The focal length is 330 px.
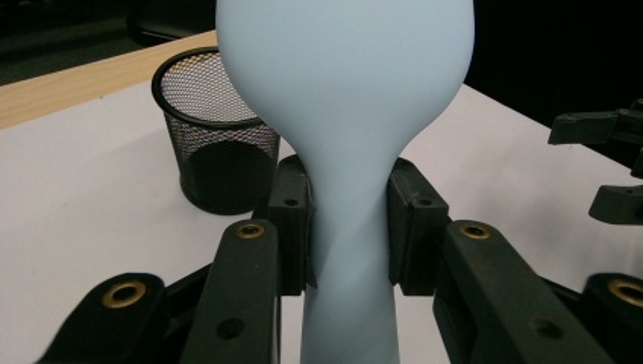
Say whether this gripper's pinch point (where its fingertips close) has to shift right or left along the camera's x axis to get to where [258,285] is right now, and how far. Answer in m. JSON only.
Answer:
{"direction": "left", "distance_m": 0.021}

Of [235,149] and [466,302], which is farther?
[235,149]

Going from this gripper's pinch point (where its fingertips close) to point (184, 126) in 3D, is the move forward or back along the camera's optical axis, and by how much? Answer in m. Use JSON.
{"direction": "forward", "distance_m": 0.087}

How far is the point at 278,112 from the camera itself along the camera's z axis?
9.0cm

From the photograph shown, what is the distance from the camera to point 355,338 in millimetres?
92

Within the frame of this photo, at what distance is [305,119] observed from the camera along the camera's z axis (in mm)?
88

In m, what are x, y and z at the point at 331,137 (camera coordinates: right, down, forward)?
(0.003, -0.012, 0.088)

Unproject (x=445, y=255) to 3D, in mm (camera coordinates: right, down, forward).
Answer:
(28, 17, 75)

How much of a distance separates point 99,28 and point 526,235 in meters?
1.93

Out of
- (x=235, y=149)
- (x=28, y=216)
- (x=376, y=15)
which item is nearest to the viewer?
(x=376, y=15)

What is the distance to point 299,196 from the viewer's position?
0.08 m

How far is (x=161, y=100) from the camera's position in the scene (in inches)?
7.77

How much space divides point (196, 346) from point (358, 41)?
0.07 metres

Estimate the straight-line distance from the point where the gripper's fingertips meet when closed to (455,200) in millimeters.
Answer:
245

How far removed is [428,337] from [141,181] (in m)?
0.26

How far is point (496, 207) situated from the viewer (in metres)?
0.33

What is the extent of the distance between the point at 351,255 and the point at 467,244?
33 mm

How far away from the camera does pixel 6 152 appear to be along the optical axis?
0.27 metres

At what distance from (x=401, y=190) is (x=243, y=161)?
0.16 metres

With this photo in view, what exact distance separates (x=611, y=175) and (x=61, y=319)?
1.810 ft

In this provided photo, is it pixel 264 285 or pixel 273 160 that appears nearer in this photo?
pixel 264 285

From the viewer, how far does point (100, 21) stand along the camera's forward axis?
1589mm

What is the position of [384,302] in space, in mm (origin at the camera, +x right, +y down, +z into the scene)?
(18, 35, 95)

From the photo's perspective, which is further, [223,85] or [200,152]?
[223,85]

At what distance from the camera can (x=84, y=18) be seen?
157.6 cm

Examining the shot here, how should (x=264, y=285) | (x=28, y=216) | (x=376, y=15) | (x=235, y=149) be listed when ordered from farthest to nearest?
(x=28, y=216), (x=235, y=149), (x=376, y=15), (x=264, y=285)

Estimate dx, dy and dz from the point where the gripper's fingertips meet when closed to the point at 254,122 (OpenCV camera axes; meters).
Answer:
(-0.051, -0.039, 0.090)
